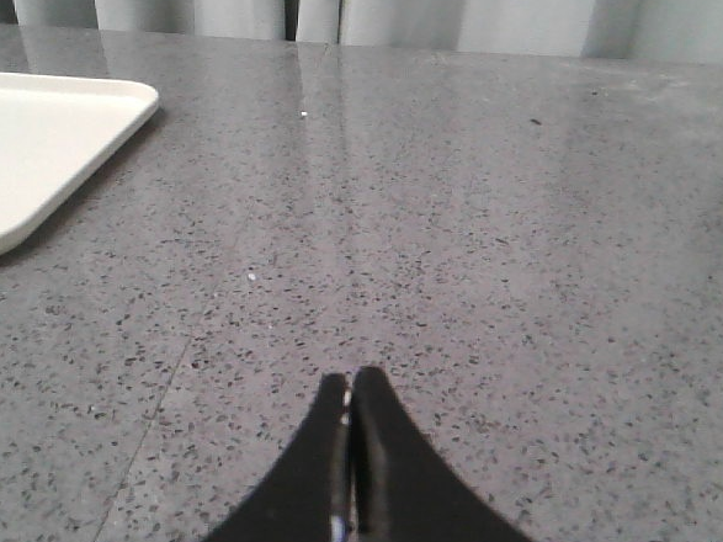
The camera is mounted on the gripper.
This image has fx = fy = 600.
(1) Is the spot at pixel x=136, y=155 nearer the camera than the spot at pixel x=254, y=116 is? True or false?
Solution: true
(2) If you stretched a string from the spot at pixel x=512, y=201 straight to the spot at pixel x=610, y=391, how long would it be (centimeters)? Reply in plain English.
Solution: Best guess: 13.7 centimetres.
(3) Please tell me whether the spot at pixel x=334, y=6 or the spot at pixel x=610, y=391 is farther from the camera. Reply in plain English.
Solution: It would be the spot at pixel x=334, y=6.
